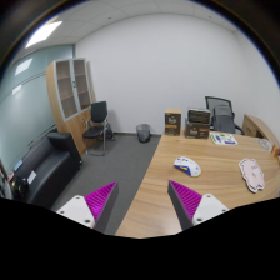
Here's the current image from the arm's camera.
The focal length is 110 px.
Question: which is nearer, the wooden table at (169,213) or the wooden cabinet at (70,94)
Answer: the wooden table

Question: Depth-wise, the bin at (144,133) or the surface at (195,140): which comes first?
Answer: the surface at (195,140)

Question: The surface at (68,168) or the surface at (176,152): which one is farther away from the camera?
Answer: the surface at (68,168)

